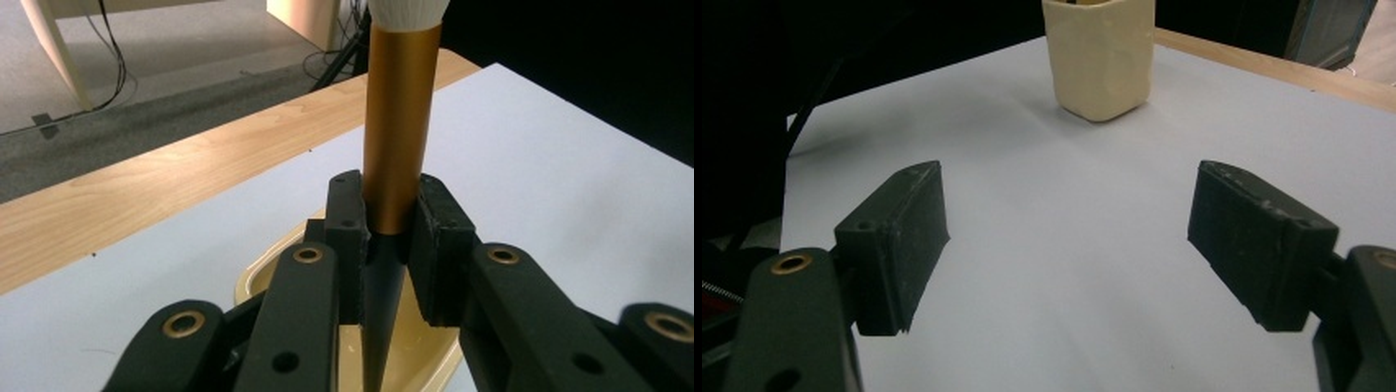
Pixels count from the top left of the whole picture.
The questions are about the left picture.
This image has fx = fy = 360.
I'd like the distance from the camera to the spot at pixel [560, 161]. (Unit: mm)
Its depth is about 419 millimetres.

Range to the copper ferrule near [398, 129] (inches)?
3.2 inches, roughly.

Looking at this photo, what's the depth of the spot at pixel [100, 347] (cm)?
Depth: 21.1 centimetres.

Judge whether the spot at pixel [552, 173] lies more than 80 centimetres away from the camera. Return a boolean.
false

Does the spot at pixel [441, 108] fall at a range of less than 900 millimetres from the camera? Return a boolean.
true

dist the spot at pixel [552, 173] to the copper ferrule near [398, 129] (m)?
They're about 0.386 metres apart.

